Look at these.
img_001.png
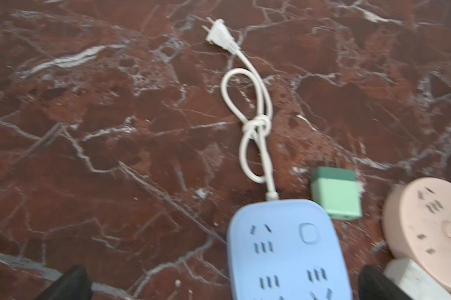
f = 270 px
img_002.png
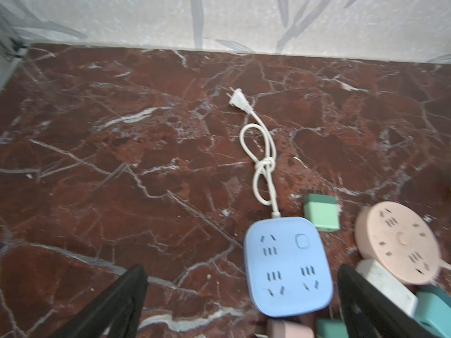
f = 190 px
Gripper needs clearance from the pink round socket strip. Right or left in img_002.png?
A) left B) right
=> A) left
